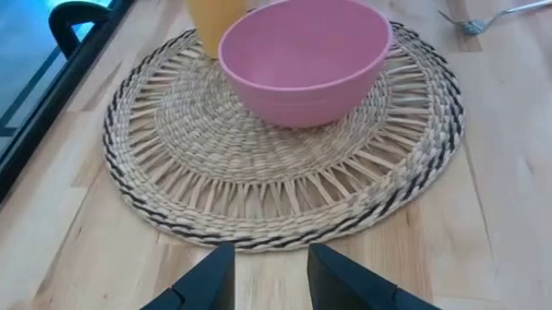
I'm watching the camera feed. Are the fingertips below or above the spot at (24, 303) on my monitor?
Above.
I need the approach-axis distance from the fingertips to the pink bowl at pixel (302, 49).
31.0cm.
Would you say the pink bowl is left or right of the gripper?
Right.
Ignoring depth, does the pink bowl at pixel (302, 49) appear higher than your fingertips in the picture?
Yes.
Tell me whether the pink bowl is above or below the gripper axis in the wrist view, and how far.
Up 7.8cm.
